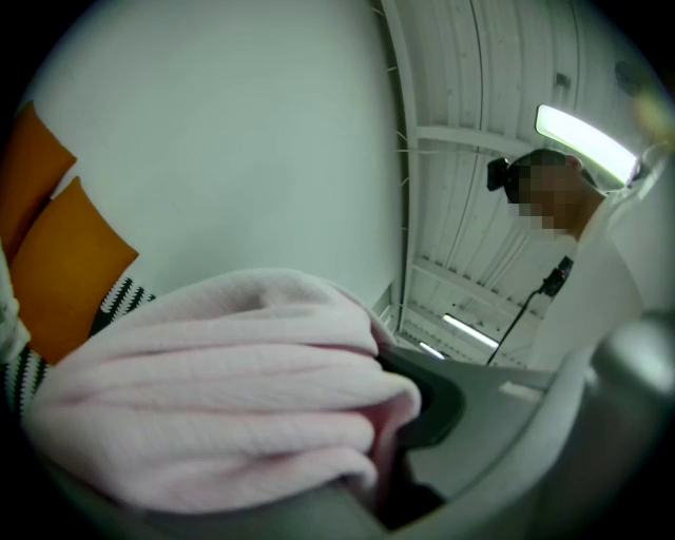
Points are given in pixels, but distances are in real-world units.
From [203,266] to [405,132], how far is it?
214.0 cm

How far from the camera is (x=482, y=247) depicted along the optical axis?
1.765 metres

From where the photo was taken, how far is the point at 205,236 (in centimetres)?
63.6

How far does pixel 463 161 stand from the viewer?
1.227 metres

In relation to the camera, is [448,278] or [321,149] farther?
[448,278]

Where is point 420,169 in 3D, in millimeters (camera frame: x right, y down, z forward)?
(854, -1121, 1504)

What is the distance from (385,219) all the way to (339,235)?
79.2cm

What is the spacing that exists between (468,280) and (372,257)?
1.832 meters

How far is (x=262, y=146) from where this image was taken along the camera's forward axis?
64.1cm

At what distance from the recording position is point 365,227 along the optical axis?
162.2 cm

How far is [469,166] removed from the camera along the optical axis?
121.3 cm

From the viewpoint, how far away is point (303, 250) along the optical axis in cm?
116.0

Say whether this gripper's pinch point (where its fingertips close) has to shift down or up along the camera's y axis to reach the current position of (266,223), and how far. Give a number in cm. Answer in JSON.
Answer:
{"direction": "up", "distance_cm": 32.7}

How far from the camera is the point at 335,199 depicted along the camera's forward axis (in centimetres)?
117.8

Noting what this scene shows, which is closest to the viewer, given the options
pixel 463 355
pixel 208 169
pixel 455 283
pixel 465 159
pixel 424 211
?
pixel 208 169

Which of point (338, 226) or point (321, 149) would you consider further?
point (338, 226)

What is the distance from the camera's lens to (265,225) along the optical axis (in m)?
0.861

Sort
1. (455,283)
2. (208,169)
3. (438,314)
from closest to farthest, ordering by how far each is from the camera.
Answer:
(208,169)
(455,283)
(438,314)

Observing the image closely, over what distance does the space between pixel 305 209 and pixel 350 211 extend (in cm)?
47.5

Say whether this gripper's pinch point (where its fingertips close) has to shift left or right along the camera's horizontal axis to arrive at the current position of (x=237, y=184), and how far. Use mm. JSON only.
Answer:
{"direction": "left", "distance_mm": 535}

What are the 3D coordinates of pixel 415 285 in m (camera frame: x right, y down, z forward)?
(1.743, 0.388, 3.688)

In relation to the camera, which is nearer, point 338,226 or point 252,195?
point 252,195

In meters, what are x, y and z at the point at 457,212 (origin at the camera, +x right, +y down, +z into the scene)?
(1.447, -0.729, 1.717)

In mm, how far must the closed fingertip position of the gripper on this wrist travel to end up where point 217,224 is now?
891

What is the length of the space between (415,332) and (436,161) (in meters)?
6.140

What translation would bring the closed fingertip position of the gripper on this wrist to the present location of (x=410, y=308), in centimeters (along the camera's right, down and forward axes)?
(198.4, 110.8, 434.1)

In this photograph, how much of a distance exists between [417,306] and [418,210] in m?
3.323
